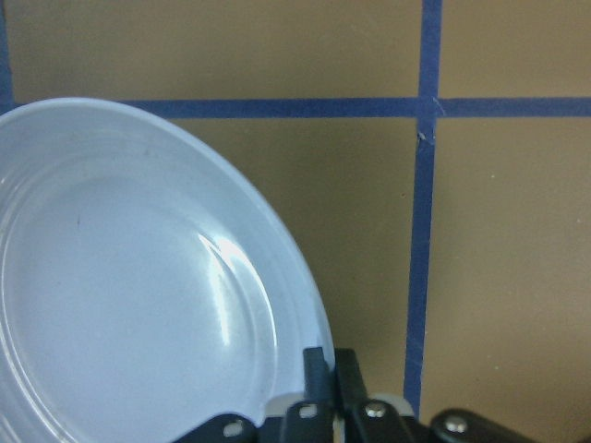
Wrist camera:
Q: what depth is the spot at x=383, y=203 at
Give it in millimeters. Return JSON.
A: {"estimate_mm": 233}
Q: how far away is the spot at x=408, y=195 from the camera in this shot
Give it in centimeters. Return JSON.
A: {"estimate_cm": 23.1}
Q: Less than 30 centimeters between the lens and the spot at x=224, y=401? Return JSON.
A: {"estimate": true}
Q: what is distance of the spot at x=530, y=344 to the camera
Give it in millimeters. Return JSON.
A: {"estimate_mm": 236}
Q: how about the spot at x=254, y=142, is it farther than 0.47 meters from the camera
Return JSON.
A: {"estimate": false}
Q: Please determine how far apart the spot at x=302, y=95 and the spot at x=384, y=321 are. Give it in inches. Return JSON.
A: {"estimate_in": 5.2}
